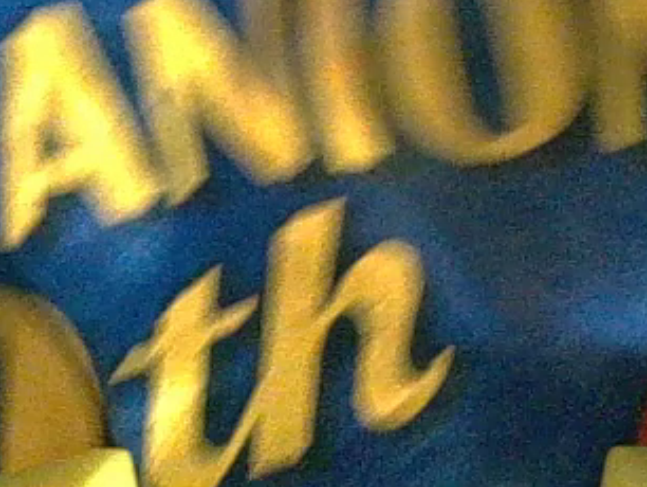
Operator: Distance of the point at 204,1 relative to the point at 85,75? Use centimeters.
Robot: Just about 1.6 centimetres.
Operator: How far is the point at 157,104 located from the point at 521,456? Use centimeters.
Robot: Around 5.7 centimetres, point to point.
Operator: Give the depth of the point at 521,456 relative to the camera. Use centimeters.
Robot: Close to 9.6 centimetres.
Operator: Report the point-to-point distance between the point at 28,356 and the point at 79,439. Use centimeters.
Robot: Roughly 1.2 centimetres in a straight line.
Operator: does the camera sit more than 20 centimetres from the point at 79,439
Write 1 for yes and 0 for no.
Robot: 0
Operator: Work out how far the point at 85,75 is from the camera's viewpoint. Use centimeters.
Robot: It's about 9.3 centimetres away.
